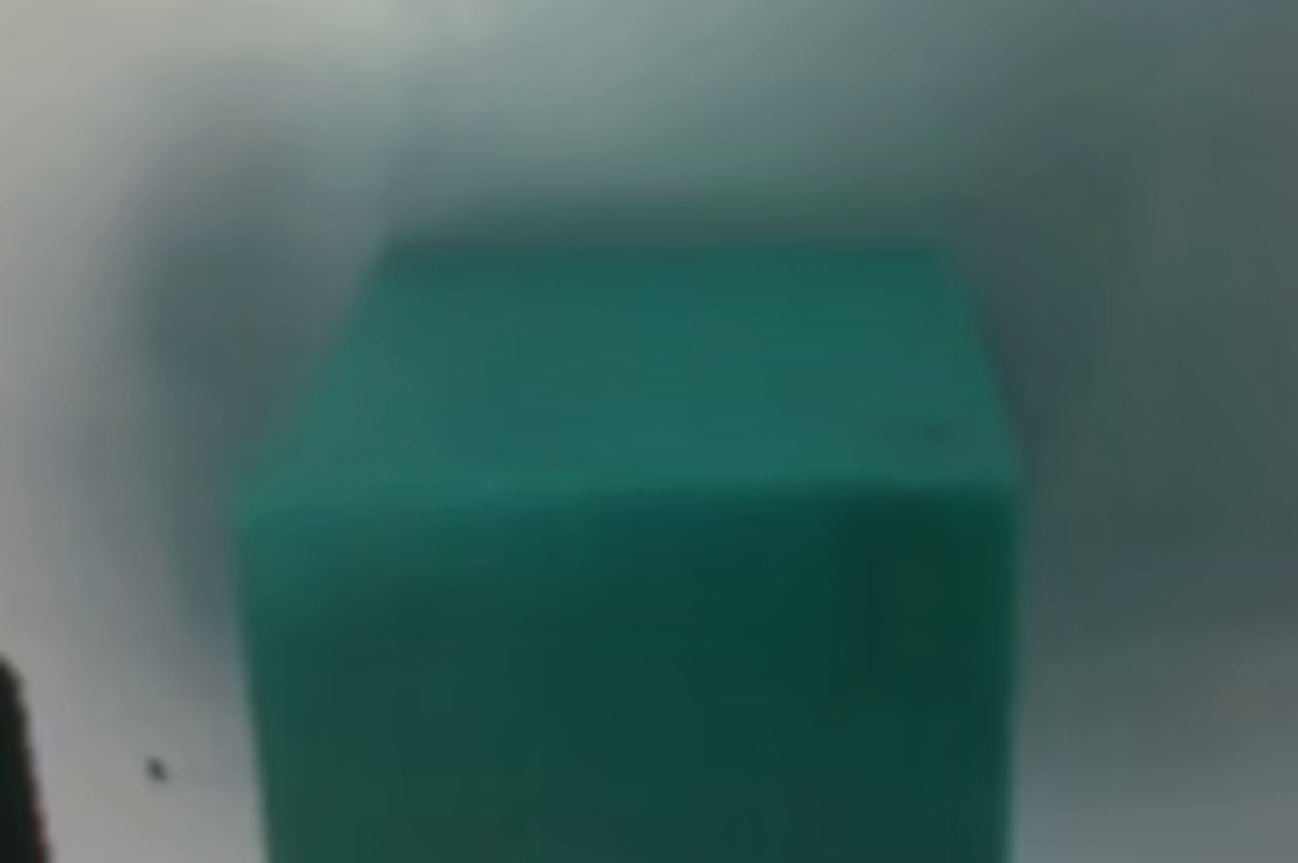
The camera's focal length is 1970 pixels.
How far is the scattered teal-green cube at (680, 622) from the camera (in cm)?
10.4
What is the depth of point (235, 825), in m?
0.15
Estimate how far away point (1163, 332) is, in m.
0.14
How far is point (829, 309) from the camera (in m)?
0.13
